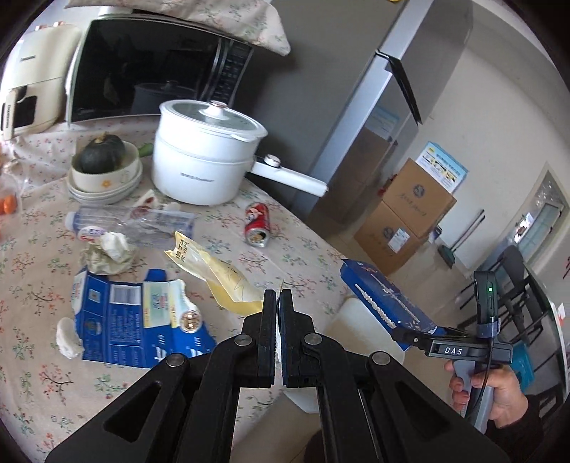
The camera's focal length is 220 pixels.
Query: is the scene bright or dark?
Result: bright and clear
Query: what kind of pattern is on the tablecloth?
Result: floral
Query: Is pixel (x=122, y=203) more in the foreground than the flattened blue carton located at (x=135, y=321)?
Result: no
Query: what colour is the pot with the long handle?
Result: the pot is white.
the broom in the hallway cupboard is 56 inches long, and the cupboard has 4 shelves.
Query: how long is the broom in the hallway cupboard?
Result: 56 inches
